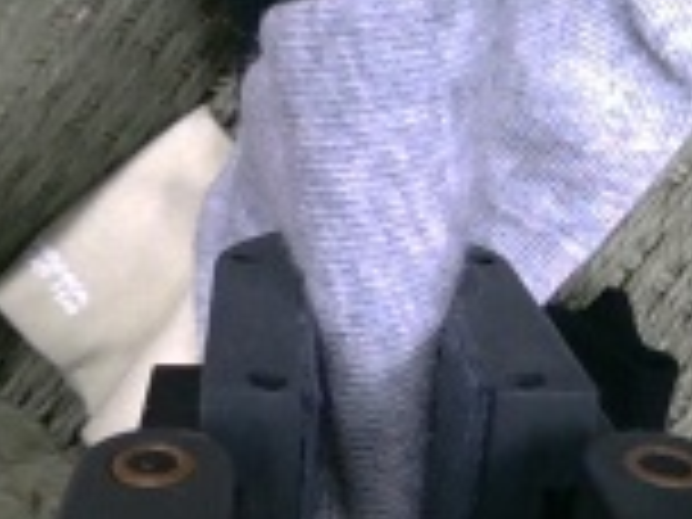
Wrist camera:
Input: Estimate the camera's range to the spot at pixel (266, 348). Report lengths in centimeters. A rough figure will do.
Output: Looks like 9 cm.
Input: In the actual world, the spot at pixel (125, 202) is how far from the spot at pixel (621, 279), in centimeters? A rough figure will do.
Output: They're about 14 cm apart.
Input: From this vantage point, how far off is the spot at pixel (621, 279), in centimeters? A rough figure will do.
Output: Its depth is about 28 cm.
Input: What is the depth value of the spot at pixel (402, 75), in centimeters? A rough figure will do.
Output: Around 9 cm.
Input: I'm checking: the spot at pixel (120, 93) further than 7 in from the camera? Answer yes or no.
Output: yes
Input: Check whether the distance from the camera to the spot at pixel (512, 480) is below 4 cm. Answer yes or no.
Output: no
